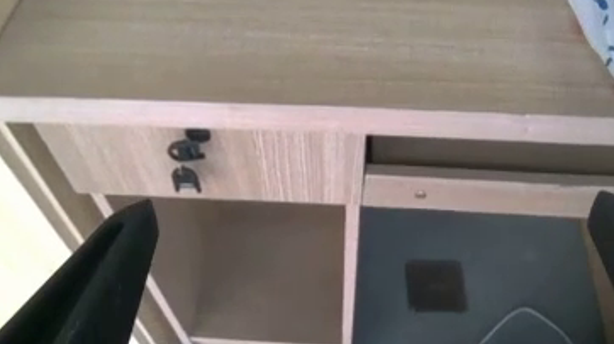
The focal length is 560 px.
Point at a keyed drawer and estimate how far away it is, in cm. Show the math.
Pixel: (121, 160)
Edge pixels: (55, 157), (362, 169)
Size in the image = √((362 − 55)² + (169 − 157)²) = 307 px
Real size ≈ 27.8 cm
Depth = focal length × real size ÷ size in the image = 560 × 27.8 ÷ 307 = 50.7 cm
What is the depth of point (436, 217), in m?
1.19
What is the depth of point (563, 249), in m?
1.15
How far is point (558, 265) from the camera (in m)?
1.13
